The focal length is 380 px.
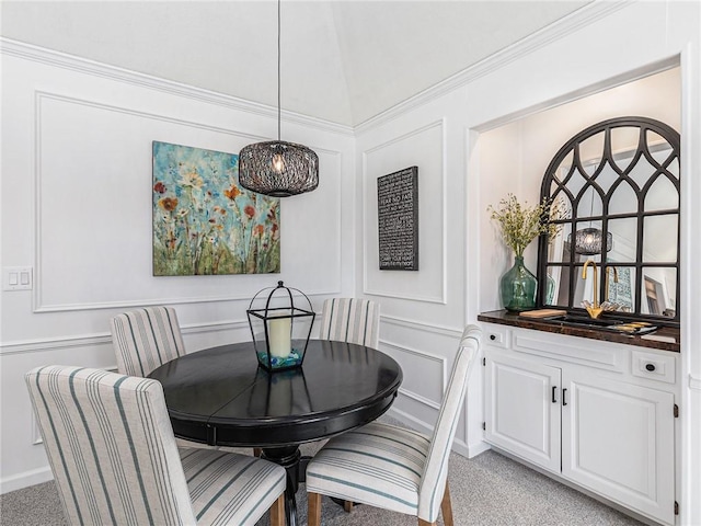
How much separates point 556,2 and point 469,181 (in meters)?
1.05

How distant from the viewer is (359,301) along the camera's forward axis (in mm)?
2777

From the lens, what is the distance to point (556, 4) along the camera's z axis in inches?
78.7

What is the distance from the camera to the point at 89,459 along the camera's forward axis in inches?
41.6

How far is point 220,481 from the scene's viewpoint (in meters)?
1.41

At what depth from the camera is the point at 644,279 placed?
2.29 metres

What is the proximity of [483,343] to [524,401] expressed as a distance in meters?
0.44

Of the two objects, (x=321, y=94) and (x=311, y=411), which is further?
(x=321, y=94)

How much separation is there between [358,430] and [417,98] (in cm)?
244

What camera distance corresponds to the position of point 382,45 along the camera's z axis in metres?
2.90

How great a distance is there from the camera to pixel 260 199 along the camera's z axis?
3189mm

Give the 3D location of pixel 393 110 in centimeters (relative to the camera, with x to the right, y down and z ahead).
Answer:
(37, -130, 322)

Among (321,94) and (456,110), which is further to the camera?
(321,94)

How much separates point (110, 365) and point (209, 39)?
2.41m

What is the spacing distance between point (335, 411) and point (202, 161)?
2.29 meters

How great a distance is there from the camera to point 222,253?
9.89 ft

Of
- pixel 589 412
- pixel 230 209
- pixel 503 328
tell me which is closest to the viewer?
pixel 589 412

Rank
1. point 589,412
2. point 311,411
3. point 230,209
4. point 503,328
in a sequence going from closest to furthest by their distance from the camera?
1. point 311,411
2. point 589,412
3. point 503,328
4. point 230,209

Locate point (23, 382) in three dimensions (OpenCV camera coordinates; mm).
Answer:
(-2036, 747, 2348)

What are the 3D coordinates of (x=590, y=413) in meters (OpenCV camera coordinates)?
(1.29, 0.81, 2.03)

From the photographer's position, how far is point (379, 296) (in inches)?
138

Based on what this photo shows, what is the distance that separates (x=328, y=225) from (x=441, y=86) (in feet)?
5.11
